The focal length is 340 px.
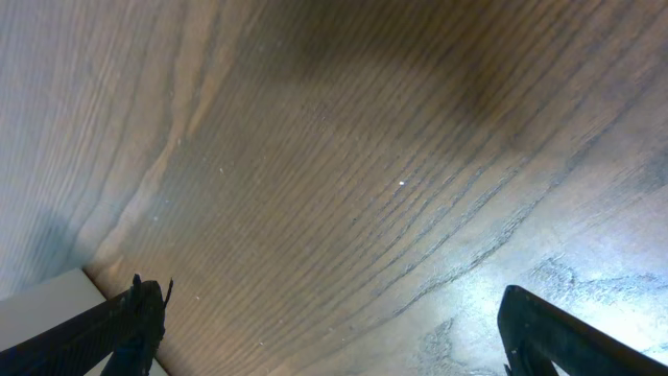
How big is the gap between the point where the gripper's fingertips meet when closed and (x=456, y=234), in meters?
0.089

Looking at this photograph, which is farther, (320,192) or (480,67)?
(320,192)

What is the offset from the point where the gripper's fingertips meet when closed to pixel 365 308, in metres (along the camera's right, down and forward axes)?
(0.020, 0.034, 0.097)

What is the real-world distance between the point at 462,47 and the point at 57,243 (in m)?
0.385

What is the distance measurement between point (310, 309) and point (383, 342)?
0.155 ft

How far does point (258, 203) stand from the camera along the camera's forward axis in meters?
0.206

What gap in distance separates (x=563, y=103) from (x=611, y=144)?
0.023 m

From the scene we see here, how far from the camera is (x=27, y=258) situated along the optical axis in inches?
14.15

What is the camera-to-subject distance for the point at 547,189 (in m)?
0.139

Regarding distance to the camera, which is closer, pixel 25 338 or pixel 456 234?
pixel 456 234

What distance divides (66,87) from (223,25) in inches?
6.47

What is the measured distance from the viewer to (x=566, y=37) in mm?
124

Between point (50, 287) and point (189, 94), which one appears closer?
point (189, 94)

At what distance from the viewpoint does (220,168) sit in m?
0.212

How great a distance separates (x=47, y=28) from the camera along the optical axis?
0.827ft

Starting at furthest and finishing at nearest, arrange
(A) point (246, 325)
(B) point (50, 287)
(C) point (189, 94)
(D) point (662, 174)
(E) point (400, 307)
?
(B) point (50, 287) → (A) point (246, 325) → (C) point (189, 94) → (E) point (400, 307) → (D) point (662, 174)

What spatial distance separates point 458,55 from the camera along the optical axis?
0.461 ft

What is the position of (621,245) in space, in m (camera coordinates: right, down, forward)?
(0.115, 0.024, 0.133)

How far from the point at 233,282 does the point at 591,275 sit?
200mm

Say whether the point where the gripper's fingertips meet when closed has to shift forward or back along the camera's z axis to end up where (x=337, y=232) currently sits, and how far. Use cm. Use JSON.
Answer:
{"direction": "forward", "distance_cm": 9.2}

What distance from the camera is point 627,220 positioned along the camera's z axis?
0.426 feet

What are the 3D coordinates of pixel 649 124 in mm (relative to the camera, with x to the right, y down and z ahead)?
(114, -22, 120)

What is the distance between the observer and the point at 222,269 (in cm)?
23.4

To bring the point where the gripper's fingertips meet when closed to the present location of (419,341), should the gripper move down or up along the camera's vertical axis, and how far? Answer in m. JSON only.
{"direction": "down", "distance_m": 0.049}

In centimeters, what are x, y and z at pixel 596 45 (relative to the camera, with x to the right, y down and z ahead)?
(9.6, -5.1, 12.1)

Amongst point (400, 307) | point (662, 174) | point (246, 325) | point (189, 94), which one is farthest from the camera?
point (246, 325)

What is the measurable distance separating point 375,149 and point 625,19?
103 mm
